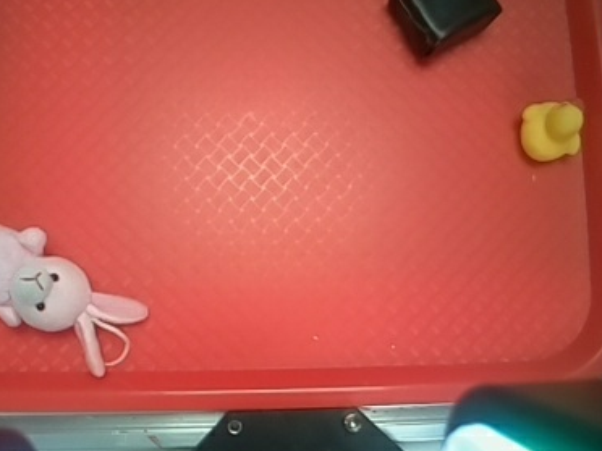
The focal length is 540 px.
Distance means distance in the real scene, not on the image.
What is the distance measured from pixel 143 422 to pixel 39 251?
0.10 meters

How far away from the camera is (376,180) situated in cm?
29.8

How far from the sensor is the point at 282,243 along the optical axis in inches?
11.30

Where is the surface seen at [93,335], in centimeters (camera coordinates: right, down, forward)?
(-10.4, 5.5, 25.8)

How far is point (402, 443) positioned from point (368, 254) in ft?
0.34

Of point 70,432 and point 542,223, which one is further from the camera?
point 542,223

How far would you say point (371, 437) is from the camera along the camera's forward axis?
25.7 cm

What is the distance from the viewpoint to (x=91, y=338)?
0.26m

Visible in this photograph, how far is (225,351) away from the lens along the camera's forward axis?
275 mm

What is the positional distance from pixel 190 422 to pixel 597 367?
0.22 meters

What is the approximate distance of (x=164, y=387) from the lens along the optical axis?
26.2cm

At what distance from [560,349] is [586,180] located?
0.10 metres

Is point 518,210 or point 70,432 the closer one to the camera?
point 70,432

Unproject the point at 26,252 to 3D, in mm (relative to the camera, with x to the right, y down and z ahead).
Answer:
(-136, 13, 254)

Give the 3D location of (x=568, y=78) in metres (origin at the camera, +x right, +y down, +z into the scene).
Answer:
(0.155, -0.086, 0.322)

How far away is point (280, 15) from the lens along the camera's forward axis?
0.31m

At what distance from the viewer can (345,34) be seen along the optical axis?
310 millimetres

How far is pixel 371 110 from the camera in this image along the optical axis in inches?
11.98

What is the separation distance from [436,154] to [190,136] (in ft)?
0.44

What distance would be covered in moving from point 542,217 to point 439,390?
0.374 ft
